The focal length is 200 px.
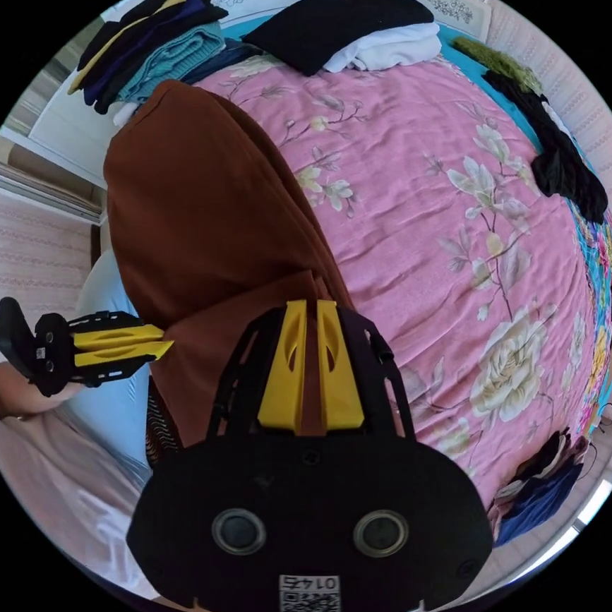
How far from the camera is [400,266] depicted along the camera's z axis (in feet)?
0.778

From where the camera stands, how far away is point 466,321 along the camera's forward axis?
234 mm

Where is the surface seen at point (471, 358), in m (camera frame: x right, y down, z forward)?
(0.252, 0.083, 0.231)

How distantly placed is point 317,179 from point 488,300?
31.6cm

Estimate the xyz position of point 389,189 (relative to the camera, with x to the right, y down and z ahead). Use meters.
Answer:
(0.116, -0.162, 0.232)

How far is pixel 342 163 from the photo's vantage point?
232 millimetres

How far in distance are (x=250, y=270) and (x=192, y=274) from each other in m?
0.084

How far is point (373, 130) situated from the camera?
22.5 cm

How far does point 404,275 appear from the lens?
0.779 ft

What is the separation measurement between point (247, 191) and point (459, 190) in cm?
32.4

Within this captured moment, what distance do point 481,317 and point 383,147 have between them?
30.2 centimetres

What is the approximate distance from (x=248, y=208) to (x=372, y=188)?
16.9 centimetres

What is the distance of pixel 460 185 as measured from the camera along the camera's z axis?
22.2cm

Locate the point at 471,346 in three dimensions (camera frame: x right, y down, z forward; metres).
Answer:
(0.249, 0.063, 0.232)

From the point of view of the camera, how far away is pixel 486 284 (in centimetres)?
22.8

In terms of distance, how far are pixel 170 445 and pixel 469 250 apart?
34.55 inches

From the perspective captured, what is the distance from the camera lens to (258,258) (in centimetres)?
23.0

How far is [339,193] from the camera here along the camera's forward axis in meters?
0.234
